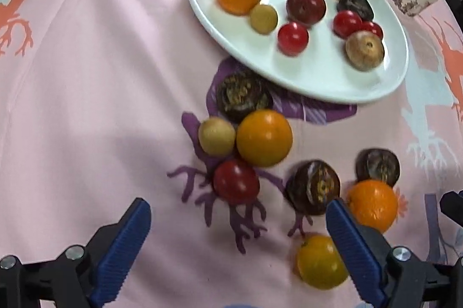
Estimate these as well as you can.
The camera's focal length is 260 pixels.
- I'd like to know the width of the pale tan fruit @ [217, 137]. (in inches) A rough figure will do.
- About 1 inch
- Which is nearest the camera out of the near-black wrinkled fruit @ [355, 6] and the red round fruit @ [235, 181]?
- The red round fruit
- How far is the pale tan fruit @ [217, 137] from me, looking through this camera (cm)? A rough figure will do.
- About 18 centimetres
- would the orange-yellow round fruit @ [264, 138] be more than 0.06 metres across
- No
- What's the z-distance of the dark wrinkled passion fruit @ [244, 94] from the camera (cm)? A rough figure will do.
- About 19 centimetres
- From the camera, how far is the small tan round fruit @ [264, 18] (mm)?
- About 218 millimetres
